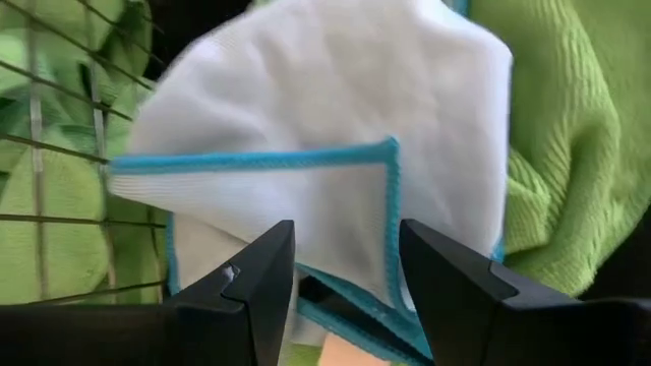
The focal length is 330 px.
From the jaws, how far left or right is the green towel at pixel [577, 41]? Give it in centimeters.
8.4 to the right
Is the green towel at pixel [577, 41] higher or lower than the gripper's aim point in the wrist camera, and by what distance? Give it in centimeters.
6.2 up
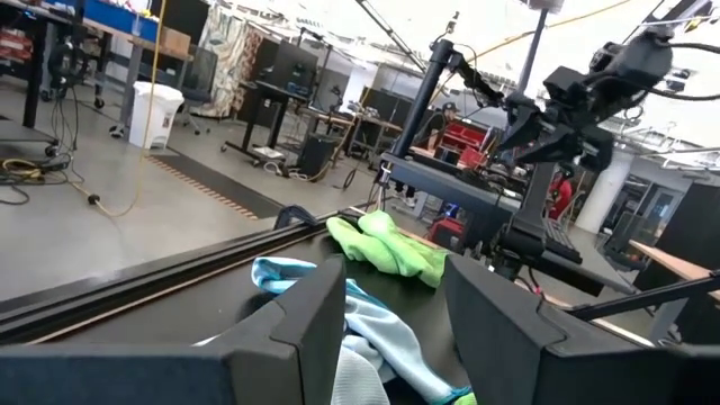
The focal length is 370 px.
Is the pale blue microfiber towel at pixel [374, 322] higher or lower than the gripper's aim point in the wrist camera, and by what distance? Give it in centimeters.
19.1 down
